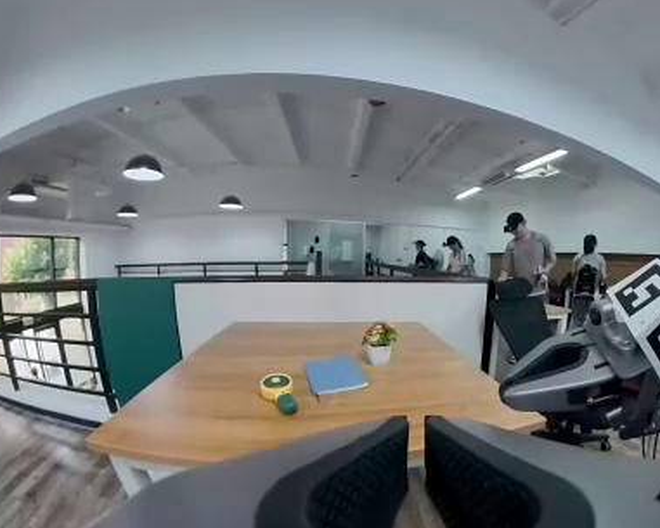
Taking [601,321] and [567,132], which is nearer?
[601,321]

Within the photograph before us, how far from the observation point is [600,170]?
2.973m

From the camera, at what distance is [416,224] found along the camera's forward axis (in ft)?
21.060

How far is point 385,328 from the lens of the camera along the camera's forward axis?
32.62 inches

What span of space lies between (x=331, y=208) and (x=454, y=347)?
18.391 ft

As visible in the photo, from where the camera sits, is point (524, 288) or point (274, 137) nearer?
point (524, 288)

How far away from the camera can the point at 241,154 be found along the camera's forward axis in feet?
20.762

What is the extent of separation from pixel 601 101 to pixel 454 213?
503.3cm

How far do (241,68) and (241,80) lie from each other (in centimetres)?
7.6

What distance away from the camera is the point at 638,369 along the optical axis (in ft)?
0.316

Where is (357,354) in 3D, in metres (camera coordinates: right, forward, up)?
(0.091, 0.933, -0.330)

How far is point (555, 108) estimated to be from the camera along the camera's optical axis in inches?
53.72

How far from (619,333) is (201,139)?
6551 mm

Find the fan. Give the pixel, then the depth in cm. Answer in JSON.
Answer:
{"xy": [276, 388], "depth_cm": 61.9}

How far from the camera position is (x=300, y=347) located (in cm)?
102.2

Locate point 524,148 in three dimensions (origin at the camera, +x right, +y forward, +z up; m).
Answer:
(3.325, 3.678, 2.238)

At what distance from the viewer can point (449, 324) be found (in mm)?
1405

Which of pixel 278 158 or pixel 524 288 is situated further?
pixel 278 158
